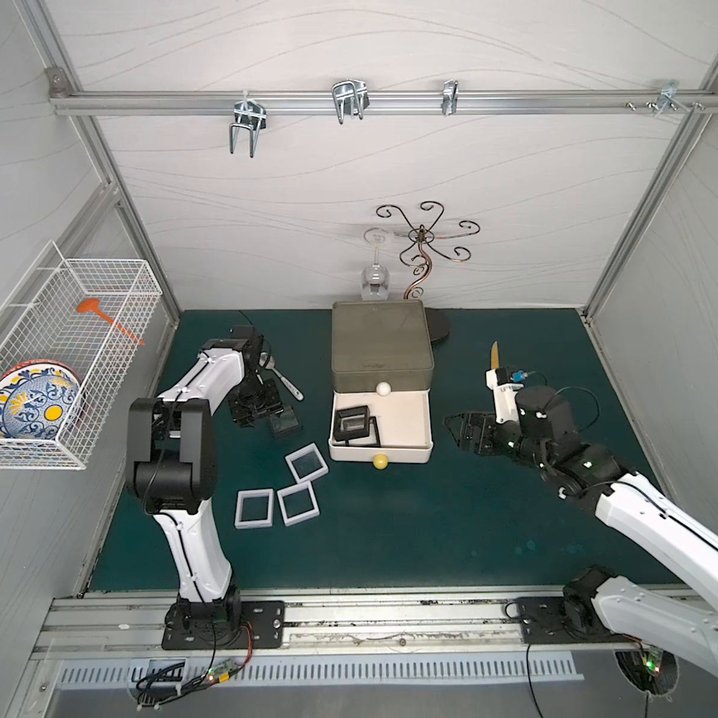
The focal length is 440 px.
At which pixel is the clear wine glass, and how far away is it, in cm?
(375, 282), 98.9 cm
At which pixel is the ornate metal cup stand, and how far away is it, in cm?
(422, 237), 94.6 cm
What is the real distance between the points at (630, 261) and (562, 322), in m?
0.22
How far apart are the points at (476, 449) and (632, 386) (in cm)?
64.6
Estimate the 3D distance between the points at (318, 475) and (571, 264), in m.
0.84
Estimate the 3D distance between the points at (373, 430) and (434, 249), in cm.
39.6
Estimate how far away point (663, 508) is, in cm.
50.1
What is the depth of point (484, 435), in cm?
69.4
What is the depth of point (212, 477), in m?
0.56
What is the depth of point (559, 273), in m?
1.17
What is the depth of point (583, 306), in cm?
127.5
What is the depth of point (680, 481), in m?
0.94
